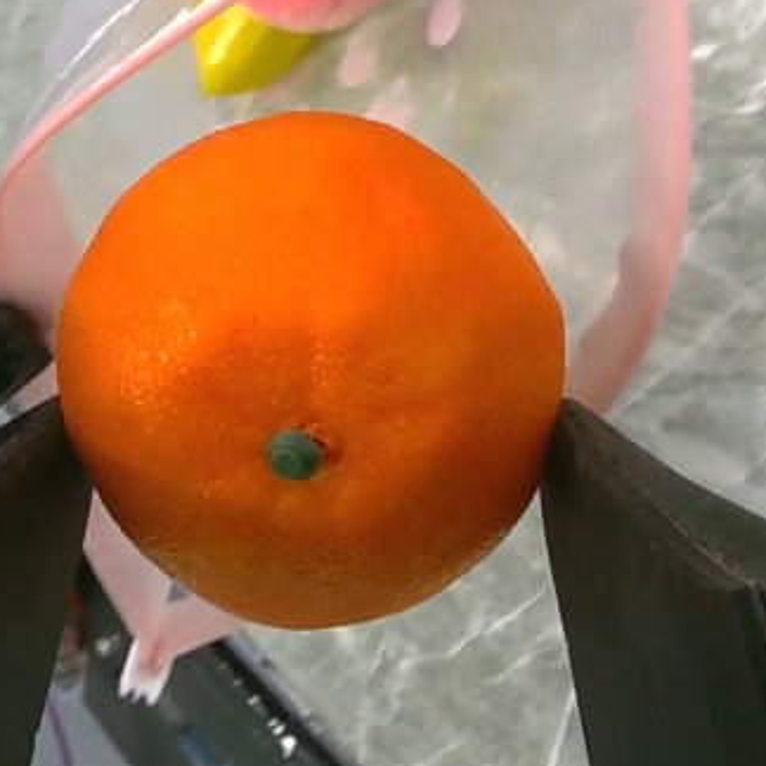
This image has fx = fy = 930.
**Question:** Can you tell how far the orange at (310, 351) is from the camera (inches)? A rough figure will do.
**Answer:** 4 in

